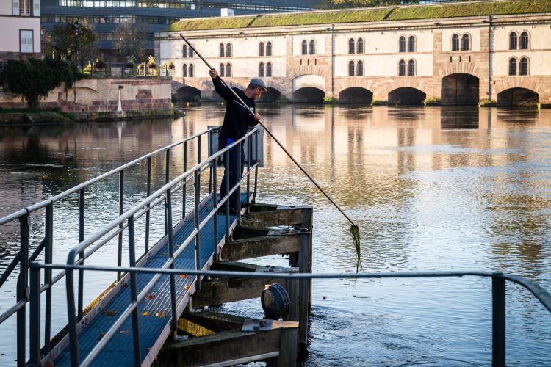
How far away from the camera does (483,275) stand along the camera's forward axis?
190 inches

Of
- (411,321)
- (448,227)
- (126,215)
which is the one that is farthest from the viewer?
(448,227)

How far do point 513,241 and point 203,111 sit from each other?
49184 millimetres

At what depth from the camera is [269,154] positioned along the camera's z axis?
28094 millimetres

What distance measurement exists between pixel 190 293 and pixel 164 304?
427 mm

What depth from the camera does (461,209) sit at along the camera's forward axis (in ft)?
54.9

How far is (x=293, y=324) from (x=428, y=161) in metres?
18.8

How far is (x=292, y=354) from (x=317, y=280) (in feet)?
14.7

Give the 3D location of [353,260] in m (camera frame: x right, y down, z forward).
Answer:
(1.04, 1.02, 12.26)

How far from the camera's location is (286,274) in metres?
4.86

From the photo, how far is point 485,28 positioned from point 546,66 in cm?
578

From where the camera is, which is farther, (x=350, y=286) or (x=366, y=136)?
(x=366, y=136)

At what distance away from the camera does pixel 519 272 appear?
11438 mm

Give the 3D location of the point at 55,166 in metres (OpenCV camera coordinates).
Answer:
(-5.70, -0.45, 23.97)

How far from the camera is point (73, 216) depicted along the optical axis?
624 inches

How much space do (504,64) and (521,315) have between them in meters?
61.6

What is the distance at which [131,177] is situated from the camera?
21766mm

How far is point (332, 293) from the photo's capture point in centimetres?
1089

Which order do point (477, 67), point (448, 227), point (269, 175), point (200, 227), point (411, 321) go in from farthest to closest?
1. point (477, 67)
2. point (269, 175)
3. point (448, 227)
4. point (411, 321)
5. point (200, 227)

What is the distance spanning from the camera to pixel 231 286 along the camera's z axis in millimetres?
8352

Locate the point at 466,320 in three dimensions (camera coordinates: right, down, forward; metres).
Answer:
(1.97, 1.41, 9.54)

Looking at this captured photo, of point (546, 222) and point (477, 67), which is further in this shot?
point (477, 67)

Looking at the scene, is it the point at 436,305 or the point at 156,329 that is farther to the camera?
the point at 436,305
